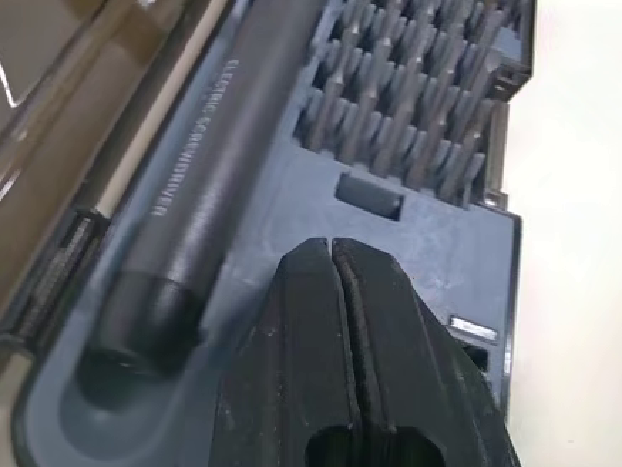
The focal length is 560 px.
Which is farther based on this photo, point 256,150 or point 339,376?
point 256,150

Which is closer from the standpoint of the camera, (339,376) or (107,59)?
(339,376)

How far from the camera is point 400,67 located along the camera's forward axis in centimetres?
14.0

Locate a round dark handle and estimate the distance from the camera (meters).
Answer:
[212, 175], 0.105 meters

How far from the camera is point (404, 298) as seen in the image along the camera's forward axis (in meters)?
0.07

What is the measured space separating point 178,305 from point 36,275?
1.18 inches

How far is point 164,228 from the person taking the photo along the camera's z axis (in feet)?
0.32

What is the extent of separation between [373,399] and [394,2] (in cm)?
12.0

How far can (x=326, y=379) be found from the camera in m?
0.06

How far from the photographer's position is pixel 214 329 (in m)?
0.10

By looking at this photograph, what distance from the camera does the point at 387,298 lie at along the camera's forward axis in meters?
0.07

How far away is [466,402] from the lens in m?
0.06

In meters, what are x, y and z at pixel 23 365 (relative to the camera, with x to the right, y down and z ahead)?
(-0.051, 0.024, 0.098)

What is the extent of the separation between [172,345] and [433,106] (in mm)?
85

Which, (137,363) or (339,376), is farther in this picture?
(137,363)

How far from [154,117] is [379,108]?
5.3 cm

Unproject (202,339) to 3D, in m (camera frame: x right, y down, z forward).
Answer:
(-0.019, 0.018, 0.097)

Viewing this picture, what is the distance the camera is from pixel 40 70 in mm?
123
